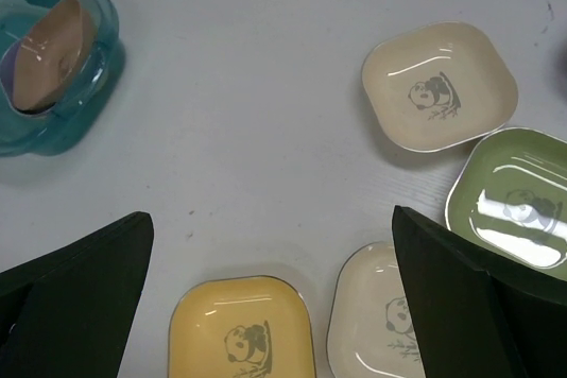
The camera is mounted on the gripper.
Q: Which way along the image's horizontal axis does the panda drawing at (434, 95) need to go to meet the green plate at (533, 198)? Reply with left or right.
A: right
Q: To drag the yellow plate at (240, 342) across to the green plate at (533, 198), does it go up or down in the image?
A: up
Q: Starting from the panda drawing at (434, 95), which way in the image do you go to reach the green plate at (533, 198): up or down?
A: down
Q: Is the panda drawing at (434, 95) sitting left or right of the yellow plate at (240, 342) in the photo?
A: right
